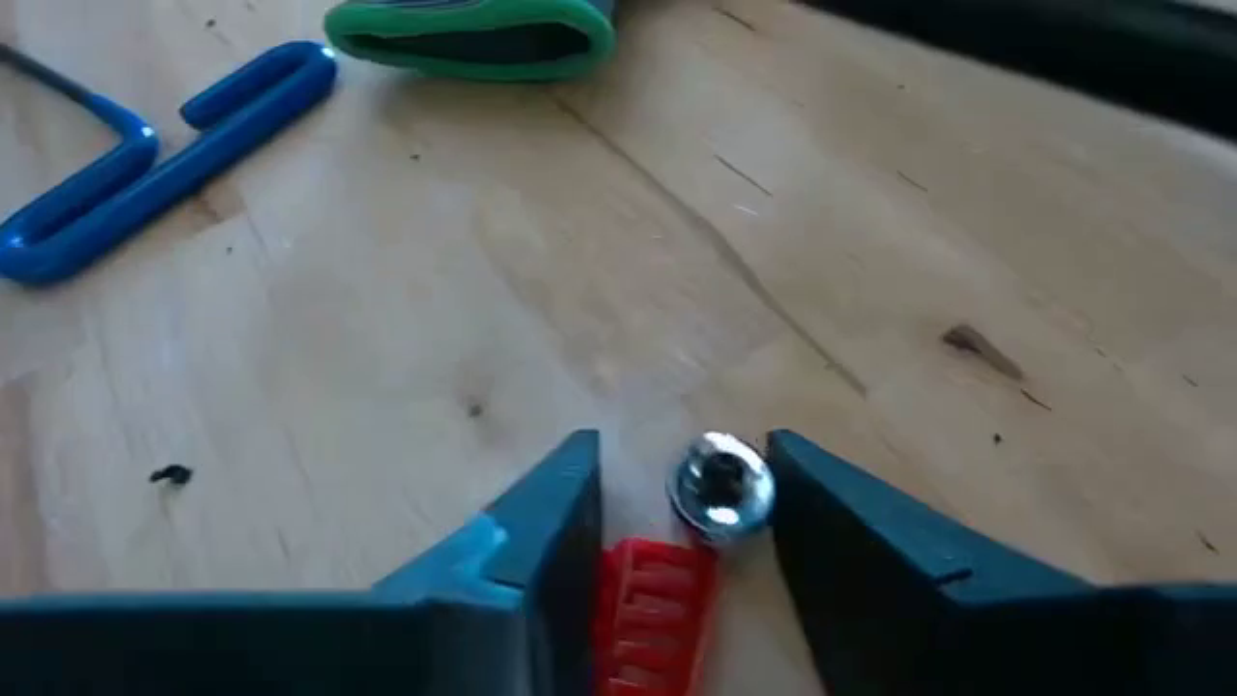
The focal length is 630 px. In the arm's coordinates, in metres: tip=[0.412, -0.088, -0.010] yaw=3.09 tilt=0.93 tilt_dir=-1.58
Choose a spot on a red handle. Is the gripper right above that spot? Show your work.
Red handle: at (654, 592)
Where the gripper would land: (690, 455)
Gap right in the image ≈ -0.007 m
Gap up in the image ≈ -0.022 m
Image right, in the arm's axes = (cos(yaw), sin(yaw)) = (cos(3.09), sin(3.09)) = (-0.999, 0.052)
Image up, in the arm's axes = (-sin(yaw), cos(yaw)) = (-0.052, -0.999)
Move = gap right * image right + gap up * image up = -0.007 * (-0.999, 0.052) + (-0.022) * (-0.052, -0.999) = (0.008, 0.022) m
Target = tip + move = (0.412, -0.088) + (0.008, 0.022) = (0.420, -0.066) m
Distance to move = sqrt(0.008^2 + 0.022^2) = 0.023 m
Lined up (within 0.02 m)? 0.023 >= 0.02, so no
